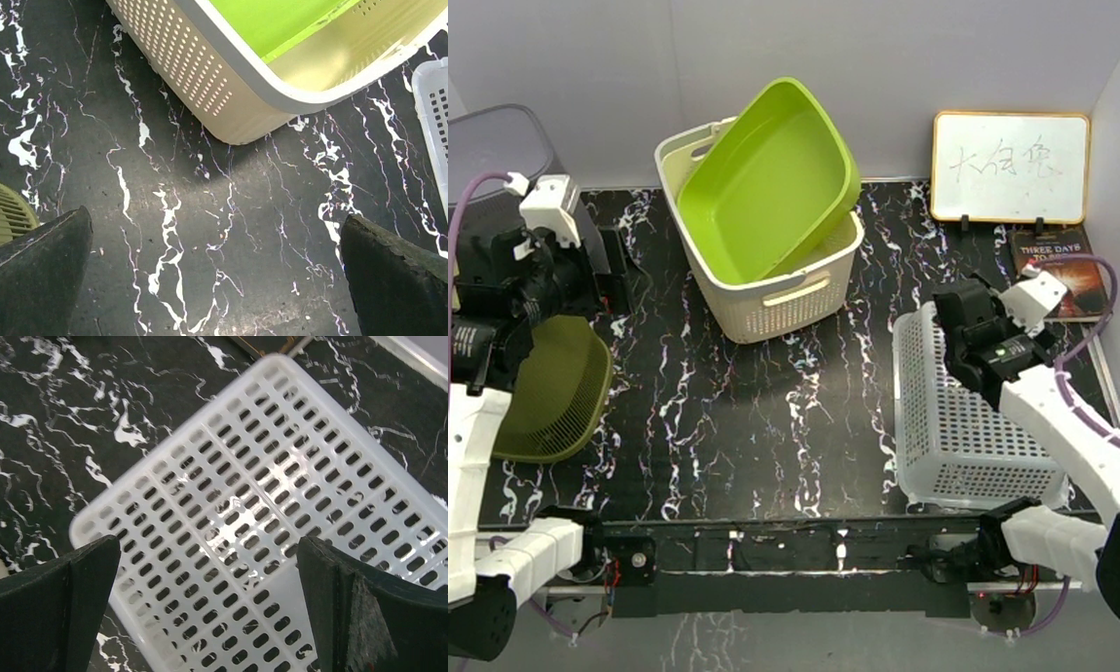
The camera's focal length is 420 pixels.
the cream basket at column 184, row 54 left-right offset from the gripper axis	Left 3.2 cm.
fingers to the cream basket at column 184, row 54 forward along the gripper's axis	24.8 cm.
